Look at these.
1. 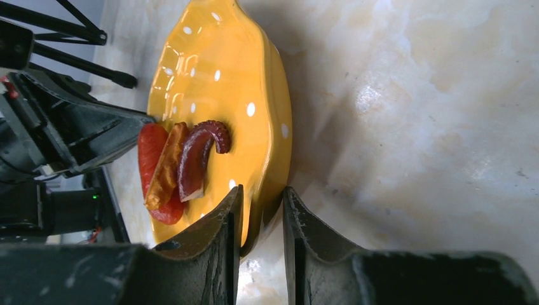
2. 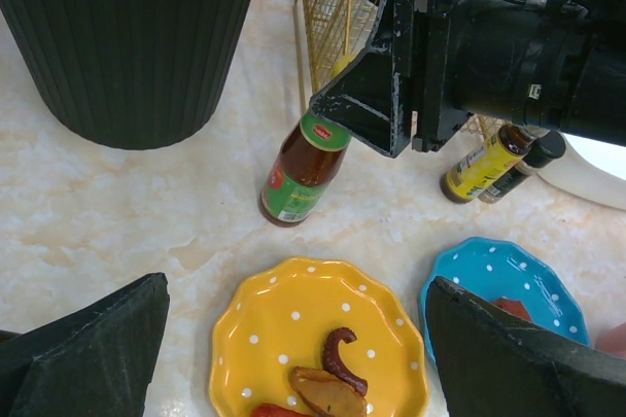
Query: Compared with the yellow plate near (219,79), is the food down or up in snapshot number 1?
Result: down
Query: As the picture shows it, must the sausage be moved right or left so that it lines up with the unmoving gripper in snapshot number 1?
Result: right
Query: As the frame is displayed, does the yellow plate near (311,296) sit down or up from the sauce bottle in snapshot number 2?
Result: down
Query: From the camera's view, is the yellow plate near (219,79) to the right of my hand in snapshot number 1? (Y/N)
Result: N
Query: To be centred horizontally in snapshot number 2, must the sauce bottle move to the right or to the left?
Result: left
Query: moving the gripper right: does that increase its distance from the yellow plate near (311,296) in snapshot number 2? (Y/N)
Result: N
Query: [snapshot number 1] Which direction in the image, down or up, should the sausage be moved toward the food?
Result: up
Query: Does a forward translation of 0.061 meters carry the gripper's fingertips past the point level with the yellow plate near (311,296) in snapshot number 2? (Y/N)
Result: N
